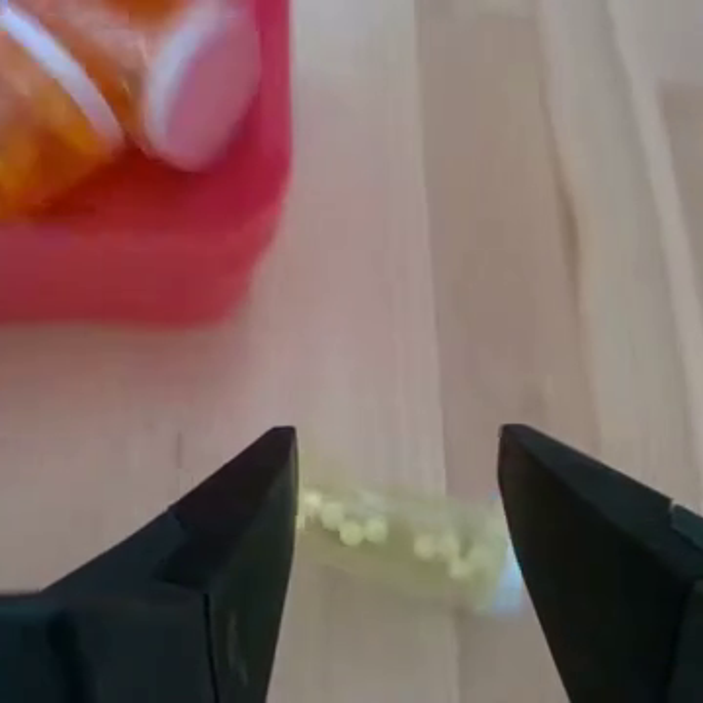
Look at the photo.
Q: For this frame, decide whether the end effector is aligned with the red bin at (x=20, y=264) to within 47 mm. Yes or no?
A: No.
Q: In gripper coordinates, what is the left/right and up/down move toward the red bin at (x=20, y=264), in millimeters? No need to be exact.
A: 82 mm left; 26 mm up.
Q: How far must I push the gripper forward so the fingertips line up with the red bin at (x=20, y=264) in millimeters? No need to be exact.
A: Roughly 37 mm.
